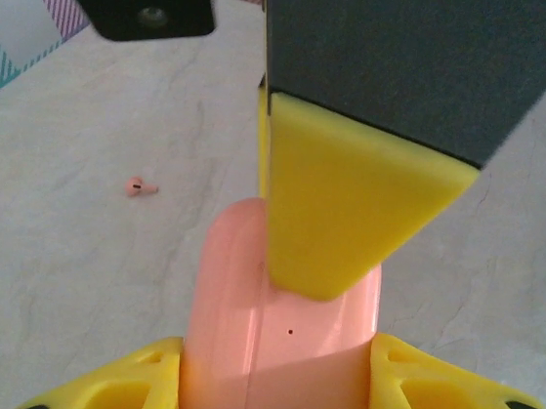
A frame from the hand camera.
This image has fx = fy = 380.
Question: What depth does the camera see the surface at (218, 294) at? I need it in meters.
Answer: Around 0.081 m.

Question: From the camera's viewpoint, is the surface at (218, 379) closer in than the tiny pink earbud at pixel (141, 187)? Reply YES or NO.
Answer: YES

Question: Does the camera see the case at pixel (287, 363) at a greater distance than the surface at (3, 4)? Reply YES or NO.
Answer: NO

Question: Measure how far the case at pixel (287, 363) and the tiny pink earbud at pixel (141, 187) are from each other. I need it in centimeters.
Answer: Roughly 34.5 cm.

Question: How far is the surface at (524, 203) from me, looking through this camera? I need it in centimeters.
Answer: Estimated at 39.2 cm.

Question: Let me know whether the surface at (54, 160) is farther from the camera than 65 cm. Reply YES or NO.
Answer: NO

